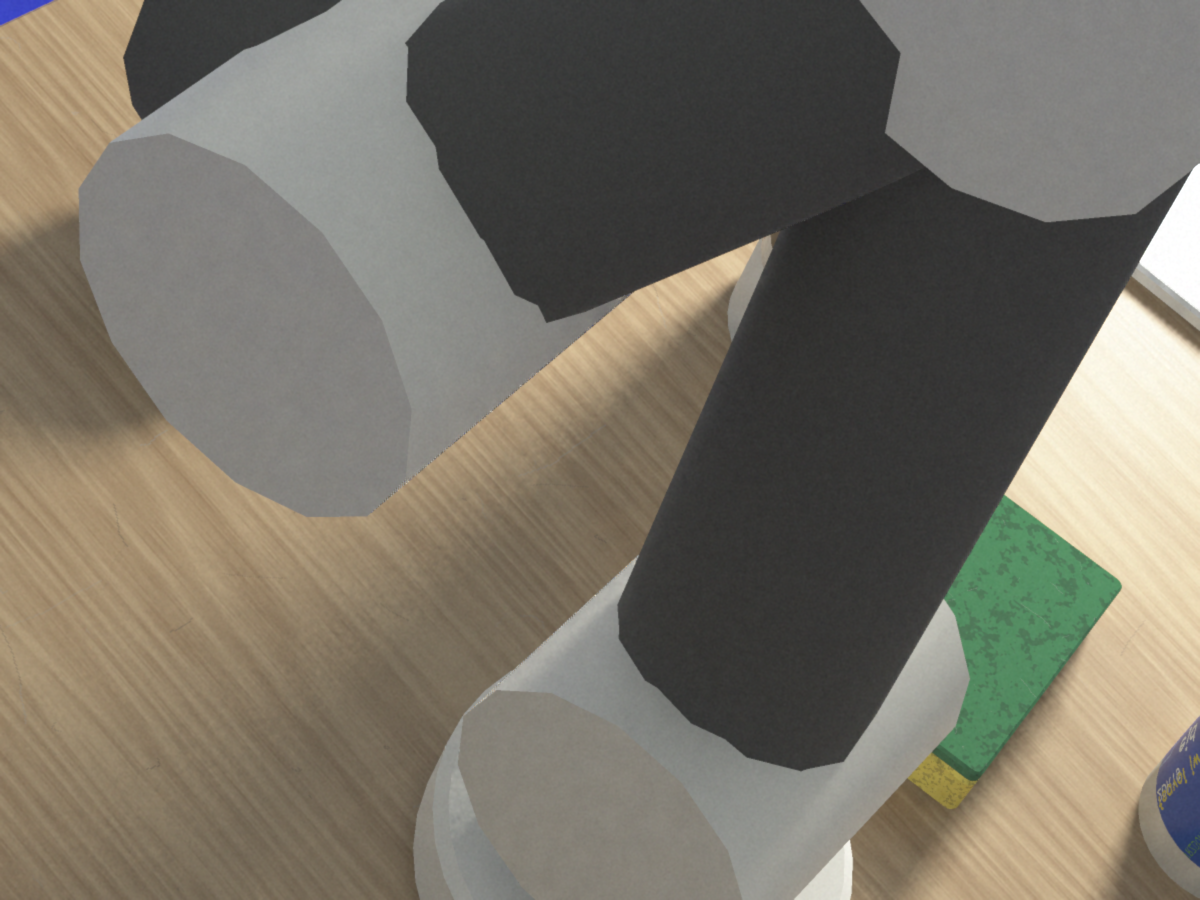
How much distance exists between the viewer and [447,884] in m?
0.977

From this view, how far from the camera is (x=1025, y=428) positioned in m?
0.780

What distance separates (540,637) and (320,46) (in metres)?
0.372

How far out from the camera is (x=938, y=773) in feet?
3.503

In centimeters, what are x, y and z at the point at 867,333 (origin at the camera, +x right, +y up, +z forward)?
(6.2, 2.7, 74.9)

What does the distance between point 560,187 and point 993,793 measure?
1.442ft

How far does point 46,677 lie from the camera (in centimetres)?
101.4

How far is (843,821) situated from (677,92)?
0.299 meters

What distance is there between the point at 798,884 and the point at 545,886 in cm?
8.0

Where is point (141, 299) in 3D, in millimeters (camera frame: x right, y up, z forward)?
(-109, 36, 760)

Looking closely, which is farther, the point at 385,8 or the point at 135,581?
the point at 135,581

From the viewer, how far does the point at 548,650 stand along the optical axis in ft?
2.998

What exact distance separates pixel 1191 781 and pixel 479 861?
247mm

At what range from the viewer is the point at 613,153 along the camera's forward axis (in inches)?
27.64

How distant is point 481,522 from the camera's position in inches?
43.00

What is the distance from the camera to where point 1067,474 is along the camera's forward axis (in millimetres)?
1174

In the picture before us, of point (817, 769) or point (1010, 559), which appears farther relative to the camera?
point (1010, 559)

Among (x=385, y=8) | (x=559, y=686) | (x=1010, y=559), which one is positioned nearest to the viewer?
(x=385, y=8)

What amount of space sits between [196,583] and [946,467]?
34.7cm

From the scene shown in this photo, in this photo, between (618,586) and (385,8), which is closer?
(385,8)

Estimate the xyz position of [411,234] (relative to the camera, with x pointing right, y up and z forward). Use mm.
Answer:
(-42, 48, 712)

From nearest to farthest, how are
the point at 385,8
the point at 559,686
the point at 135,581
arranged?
the point at 385,8
the point at 559,686
the point at 135,581

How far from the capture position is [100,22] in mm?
1169
